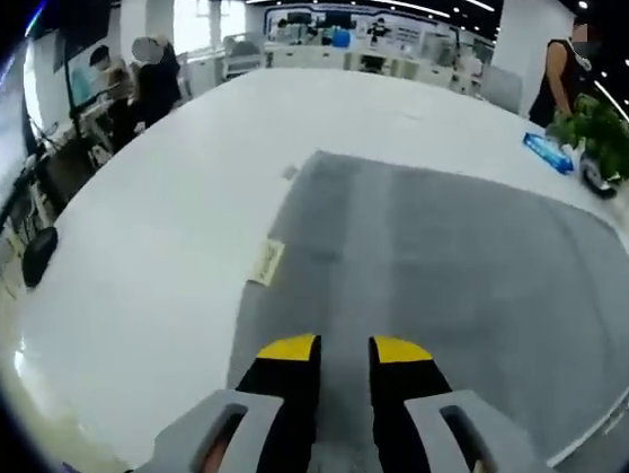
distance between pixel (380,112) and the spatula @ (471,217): not in view
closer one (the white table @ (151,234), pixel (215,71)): the white table @ (151,234)
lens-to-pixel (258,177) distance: 10.3 inches
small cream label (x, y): (267,262)
